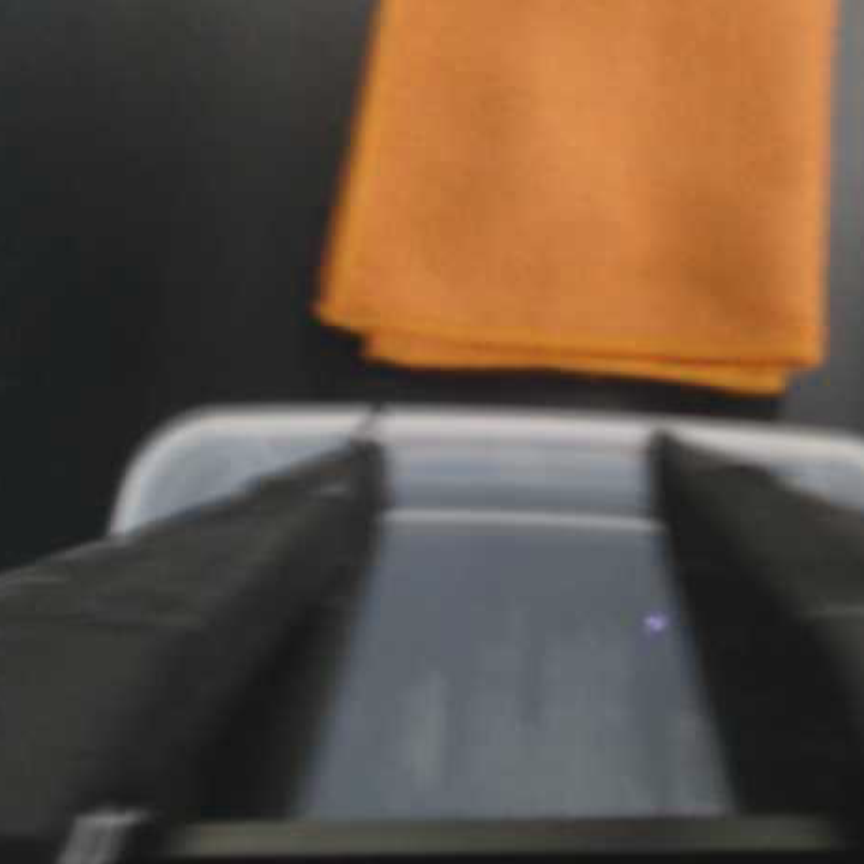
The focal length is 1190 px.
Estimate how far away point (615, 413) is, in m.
0.37
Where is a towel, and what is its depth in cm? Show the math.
Position in the image: (591, 175)
Opposite edges: (348, 166), (827, 181)
Span in the image = √((827 − 348)² + (181 − 166)²) = 479 px
Real span ≈ 15.1 cm
Distance from the camera = focal length × real span / span in the image = 1190 × 15.1 / 479 = 37.5 cm
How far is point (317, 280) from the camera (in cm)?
37.7
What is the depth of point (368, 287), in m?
0.36
